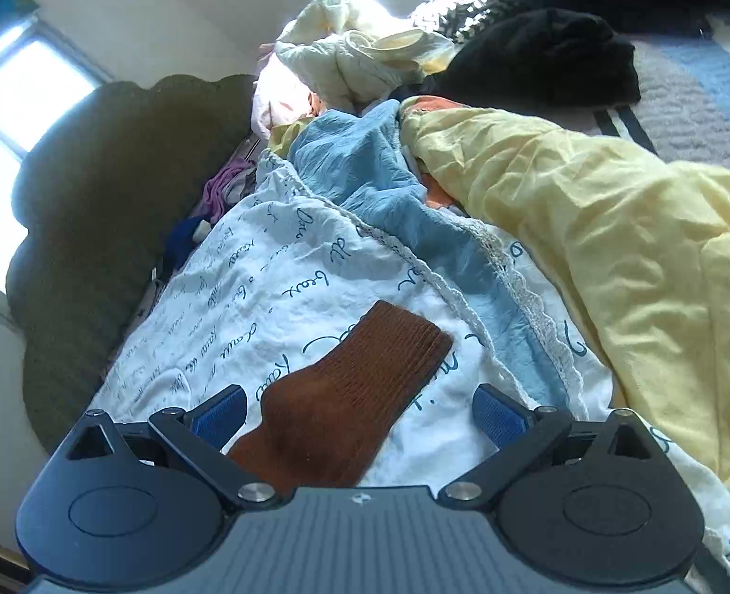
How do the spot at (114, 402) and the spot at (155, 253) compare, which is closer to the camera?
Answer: spot at (114, 402)
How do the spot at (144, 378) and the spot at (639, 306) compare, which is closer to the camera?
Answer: spot at (639, 306)
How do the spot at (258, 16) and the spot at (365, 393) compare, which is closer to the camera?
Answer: spot at (365, 393)
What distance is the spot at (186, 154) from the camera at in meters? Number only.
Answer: 1.325
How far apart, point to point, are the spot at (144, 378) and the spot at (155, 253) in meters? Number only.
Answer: 0.951
